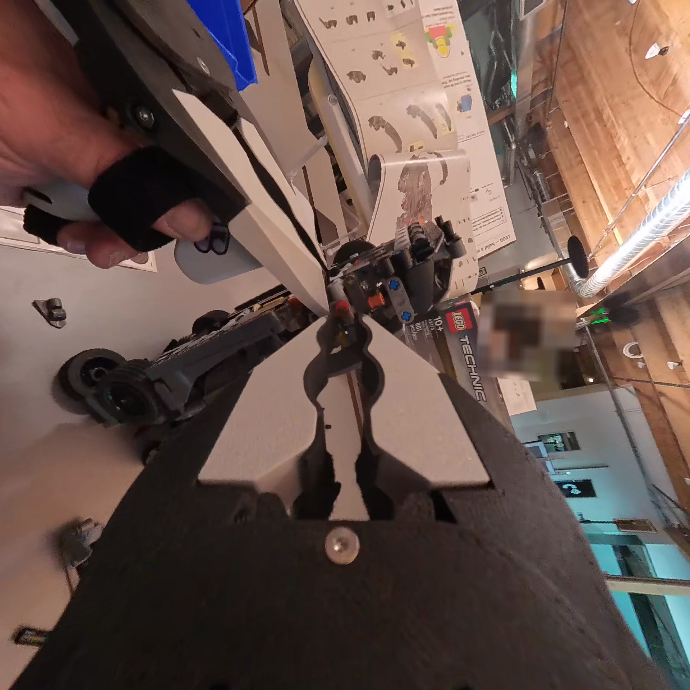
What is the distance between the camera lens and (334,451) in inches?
19.29

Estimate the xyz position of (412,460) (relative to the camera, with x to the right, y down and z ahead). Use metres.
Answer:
(0.016, 0.027, 0.068)

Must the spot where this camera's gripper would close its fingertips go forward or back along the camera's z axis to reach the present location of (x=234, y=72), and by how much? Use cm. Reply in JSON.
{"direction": "forward", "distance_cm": 21.9}

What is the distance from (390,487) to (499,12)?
7675 mm

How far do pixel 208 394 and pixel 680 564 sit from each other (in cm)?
785.0

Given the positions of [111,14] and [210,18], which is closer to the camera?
[111,14]

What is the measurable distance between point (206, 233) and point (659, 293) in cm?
632.7

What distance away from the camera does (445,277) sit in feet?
0.468

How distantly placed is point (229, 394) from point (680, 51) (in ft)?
15.138

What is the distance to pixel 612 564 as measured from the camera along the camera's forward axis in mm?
4962

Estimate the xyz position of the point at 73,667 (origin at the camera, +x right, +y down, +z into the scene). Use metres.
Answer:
(-0.035, 0.042, 0.038)

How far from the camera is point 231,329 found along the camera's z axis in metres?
0.153

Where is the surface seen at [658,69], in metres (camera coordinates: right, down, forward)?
(3.495, -3.070, 3.231)

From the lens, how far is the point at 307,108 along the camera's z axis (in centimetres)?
152.0

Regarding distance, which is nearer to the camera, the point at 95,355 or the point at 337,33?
the point at 95,355

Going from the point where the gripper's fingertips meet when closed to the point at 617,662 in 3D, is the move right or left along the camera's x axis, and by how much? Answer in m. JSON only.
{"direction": "right", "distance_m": 0.038}

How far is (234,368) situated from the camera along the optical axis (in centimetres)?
17.2

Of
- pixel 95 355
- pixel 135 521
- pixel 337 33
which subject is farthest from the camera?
pixel 337 33

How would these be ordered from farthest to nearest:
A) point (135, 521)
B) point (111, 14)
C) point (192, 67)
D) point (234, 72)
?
point (234, 72) → point (192, 67) → point (111, 14) → point (135, 521)

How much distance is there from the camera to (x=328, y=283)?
15.4cm

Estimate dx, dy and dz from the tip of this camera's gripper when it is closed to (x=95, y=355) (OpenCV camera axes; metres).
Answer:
(-0.198, 0.023, 0.076)

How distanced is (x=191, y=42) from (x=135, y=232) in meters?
0.080

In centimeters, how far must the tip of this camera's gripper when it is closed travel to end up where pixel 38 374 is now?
23.2

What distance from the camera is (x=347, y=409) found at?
566mm

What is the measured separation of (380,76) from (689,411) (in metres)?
6.882

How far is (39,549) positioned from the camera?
7.39 inches

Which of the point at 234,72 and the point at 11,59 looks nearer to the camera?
the point at 11,59
